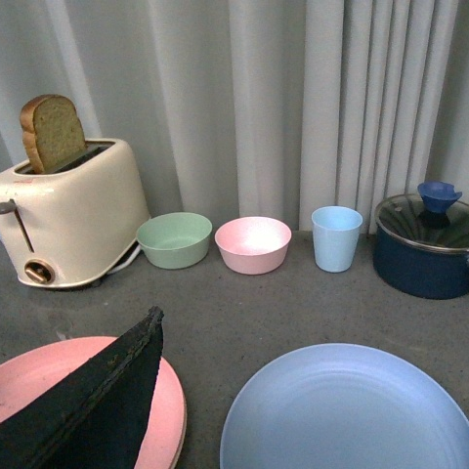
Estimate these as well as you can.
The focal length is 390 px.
Input: how to center the jaws on the pink plate at (20, 380)? left or right, up or down, how much
Give it in centimeters. Leave out the unit. Count right and up as positive.
Output: (-28.1, -25.1)
Input: how much further does the gripper need to advance to be level with the pink plate at (20, 380)
Give it in centimeters. Leave out the unit.
Output: 19.0
